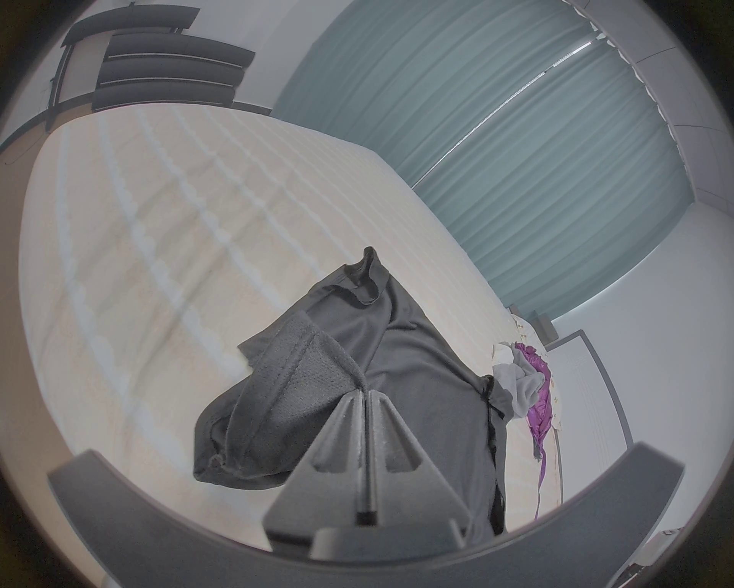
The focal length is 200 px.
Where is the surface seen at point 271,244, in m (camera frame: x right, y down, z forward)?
(-0.115, -0.060, 0.223)

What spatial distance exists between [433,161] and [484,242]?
2.392 ft

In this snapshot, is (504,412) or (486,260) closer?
(504,412)

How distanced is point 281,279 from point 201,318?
94 mm

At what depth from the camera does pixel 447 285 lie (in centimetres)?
56.1

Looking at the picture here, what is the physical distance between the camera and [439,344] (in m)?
0.337

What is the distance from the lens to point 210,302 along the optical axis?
0.481ft

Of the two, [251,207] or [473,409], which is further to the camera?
[473,409]

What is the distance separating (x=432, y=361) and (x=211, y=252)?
0.331m

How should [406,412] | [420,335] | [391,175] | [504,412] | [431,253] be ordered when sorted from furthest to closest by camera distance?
1. [391,175]
2. [431,253]
3. [504,412]
4. [420,335]
5. [406,412]

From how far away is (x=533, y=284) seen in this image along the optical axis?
136.7 cm

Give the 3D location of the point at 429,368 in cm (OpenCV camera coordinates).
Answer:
(9.8, 11.5, 28.7)

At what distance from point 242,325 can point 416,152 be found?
5.347ft

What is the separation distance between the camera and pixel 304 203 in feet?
1.022

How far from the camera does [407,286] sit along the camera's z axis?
38.7 cm

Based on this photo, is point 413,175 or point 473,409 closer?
point 473,409

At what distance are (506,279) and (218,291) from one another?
184.3 centimetres

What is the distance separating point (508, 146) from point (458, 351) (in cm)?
151.5

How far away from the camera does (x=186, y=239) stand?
15.1 centimetres

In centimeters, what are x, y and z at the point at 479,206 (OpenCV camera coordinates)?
(84.9, -65.2, 128.8)

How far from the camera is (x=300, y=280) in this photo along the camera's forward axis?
0.226 meters

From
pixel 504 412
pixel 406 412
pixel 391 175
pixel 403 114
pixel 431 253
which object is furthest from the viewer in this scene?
pixel 403 114

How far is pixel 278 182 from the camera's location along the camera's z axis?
29.4cm
